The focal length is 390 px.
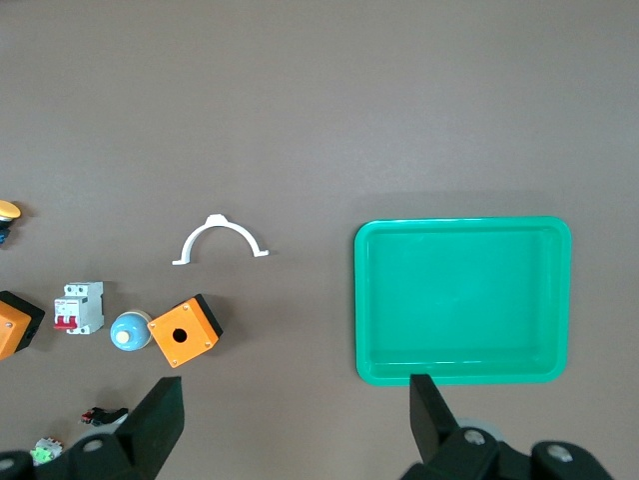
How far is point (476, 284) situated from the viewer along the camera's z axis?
0.619m

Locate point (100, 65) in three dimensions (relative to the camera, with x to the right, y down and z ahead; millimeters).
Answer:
(-344, -273, 593)

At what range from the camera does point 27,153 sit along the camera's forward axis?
60.9cm

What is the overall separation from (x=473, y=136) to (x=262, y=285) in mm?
407

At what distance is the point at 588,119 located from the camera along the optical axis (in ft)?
1.943

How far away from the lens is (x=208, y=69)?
1.943ft

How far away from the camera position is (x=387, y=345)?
0.632m

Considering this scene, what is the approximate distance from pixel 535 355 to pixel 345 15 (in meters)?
0.616

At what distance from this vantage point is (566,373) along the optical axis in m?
0.633

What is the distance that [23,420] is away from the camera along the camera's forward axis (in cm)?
65.4

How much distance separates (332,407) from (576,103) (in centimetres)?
62.0

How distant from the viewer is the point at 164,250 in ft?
2.042

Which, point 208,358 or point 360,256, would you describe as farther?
point 208,358

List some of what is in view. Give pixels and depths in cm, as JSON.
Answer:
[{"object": "circuit breaker", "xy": [78, 308], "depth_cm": 56.8}]

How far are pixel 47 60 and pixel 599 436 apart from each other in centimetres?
108.0

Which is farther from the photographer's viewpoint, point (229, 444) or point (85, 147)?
point (229, 444)

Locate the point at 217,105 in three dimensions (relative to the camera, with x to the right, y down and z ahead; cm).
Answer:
(-16.2, -21.1, 59.8)
